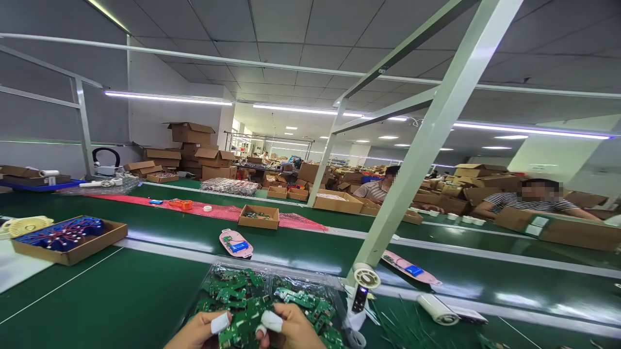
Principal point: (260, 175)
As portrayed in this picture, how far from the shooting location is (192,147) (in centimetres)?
301.3

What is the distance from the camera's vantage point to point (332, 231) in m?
0.868

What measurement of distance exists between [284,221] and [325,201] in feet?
1.534

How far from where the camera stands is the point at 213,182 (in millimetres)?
1431

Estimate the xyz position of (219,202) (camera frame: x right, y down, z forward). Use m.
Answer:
(-0.363, 0.321, 1.363)

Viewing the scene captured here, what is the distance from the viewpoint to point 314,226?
2.969ft

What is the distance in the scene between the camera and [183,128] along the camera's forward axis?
2.831m

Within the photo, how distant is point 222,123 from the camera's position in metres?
3.670

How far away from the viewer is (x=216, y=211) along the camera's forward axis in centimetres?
95.2

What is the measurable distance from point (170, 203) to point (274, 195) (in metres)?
0.823

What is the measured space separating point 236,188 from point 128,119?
2446mm

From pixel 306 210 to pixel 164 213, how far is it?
3.299 ft

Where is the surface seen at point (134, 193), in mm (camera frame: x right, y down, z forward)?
(-976, 186, 1181)

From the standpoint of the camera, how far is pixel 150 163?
61.72 inches

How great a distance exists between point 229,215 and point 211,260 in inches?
15.95

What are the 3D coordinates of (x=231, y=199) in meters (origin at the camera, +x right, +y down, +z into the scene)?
(-0.254, 0.277, 1.335)

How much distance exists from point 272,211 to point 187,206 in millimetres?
528

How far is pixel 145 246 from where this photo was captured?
22.70 inches
